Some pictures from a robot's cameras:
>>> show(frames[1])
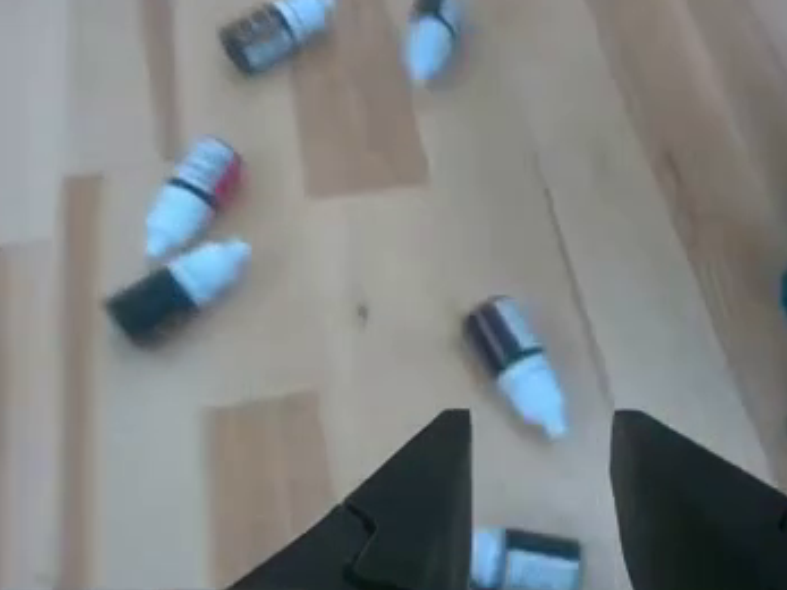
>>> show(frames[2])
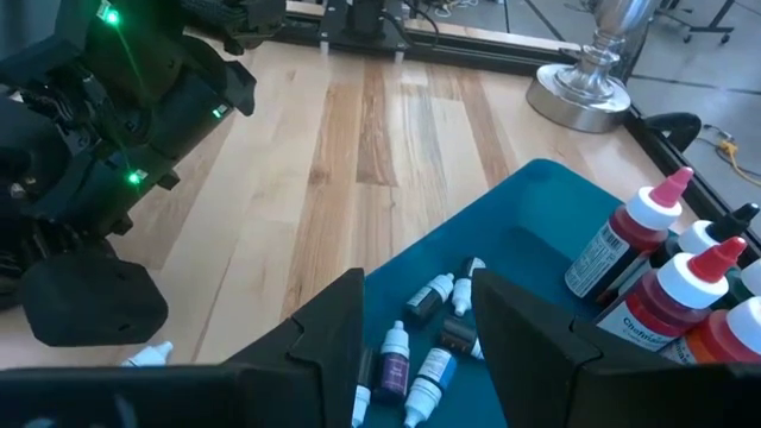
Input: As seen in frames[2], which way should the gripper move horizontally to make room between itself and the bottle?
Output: Left.
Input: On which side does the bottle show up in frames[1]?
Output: Left.
